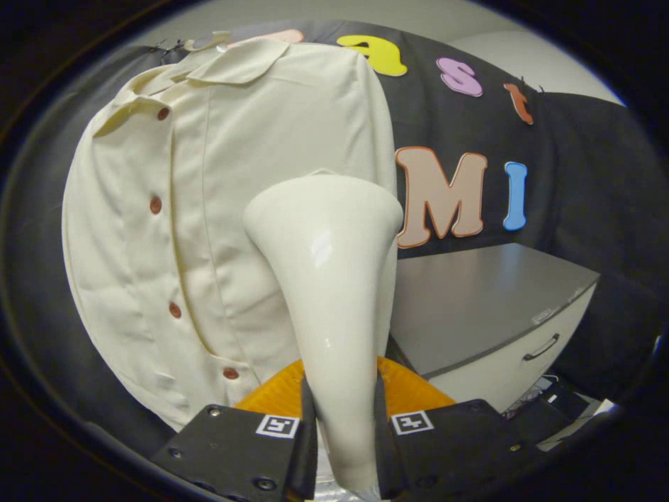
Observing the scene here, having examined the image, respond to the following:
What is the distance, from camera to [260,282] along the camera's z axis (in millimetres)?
169

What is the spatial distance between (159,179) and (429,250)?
0.650 meters

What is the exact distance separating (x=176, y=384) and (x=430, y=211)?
68.3 cm

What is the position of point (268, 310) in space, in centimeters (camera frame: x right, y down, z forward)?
(-5.3, 5.4, 17.3)

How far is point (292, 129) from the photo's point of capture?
0.156m

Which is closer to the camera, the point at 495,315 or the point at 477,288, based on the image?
the point at 495,315

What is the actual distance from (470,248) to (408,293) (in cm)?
47.5

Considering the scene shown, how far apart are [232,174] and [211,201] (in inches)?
1.10

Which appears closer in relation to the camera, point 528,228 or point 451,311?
point 451,311

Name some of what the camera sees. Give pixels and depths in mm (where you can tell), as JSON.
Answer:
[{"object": "cream shirt", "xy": [199, 230], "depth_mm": 156}, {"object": "garment steamer", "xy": [330, 280]}]

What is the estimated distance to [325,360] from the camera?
9.9 centimetres

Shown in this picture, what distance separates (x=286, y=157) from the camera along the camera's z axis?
6.26 inches

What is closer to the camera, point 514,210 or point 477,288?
point 477,288

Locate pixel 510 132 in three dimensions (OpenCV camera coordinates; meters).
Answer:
(0.654, -0.533, 0.568)

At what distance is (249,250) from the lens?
0.542 ft

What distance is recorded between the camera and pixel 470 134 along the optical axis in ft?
1.802

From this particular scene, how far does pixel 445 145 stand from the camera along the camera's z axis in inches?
21.62

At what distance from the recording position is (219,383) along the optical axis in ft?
0.559
